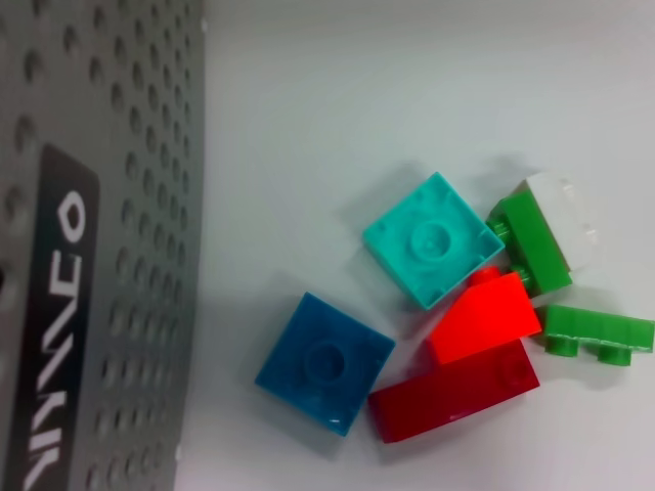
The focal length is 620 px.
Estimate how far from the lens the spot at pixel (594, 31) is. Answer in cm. Looks like 21.7 centimetres.
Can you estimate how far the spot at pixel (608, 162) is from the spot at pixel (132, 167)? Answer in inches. 6.1 inches or so.
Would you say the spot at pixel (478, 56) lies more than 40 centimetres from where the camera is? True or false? false
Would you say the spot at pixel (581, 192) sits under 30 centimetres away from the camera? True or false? true
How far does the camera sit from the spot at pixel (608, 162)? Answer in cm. The camera is 20.8 centimetres from the spot at pixel (608, 162).
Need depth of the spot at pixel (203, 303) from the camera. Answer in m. Around 0.202 metres.
